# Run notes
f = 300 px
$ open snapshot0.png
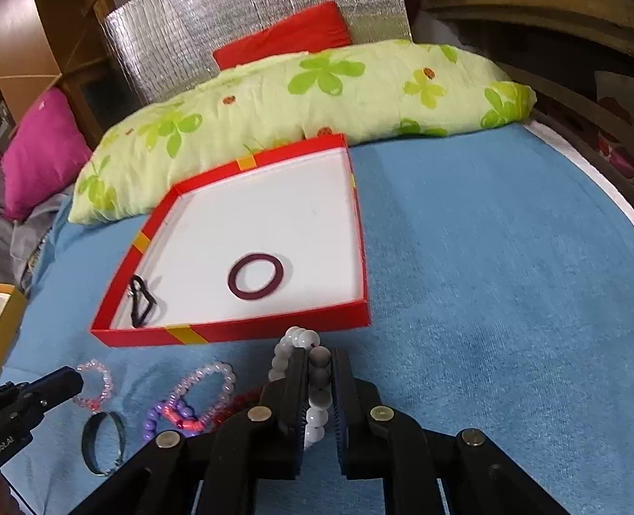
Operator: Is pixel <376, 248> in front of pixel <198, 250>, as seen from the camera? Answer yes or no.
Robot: Yes
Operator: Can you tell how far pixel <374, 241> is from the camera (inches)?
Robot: 9.9 in
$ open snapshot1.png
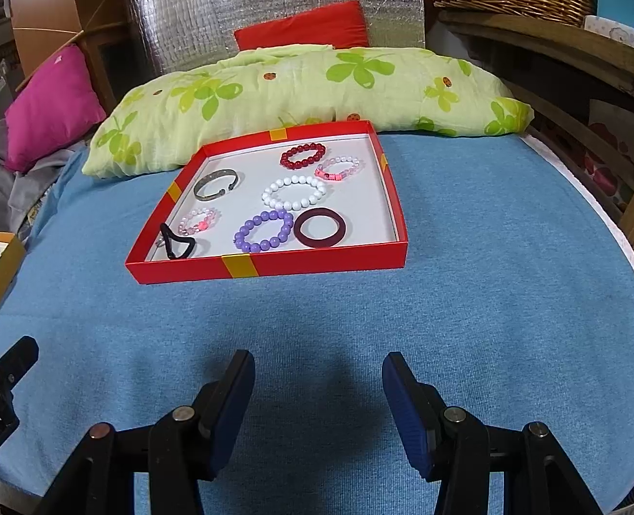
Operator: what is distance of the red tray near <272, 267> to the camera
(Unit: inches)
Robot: 9.6 in
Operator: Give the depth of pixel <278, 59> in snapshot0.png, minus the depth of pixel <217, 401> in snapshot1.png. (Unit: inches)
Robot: 21.0 in
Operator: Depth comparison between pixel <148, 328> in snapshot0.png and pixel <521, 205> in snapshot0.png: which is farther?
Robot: Pixel <521, 205> in snapshot0.png
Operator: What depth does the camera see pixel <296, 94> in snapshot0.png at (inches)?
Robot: 13.4 in
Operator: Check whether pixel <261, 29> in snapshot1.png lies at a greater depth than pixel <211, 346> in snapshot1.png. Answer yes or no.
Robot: Yes
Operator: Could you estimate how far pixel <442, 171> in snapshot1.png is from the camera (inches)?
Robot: 13.6 in
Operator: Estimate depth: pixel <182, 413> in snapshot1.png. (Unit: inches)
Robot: 2.7 in
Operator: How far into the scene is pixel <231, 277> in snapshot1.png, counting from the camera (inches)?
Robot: 10.0 in
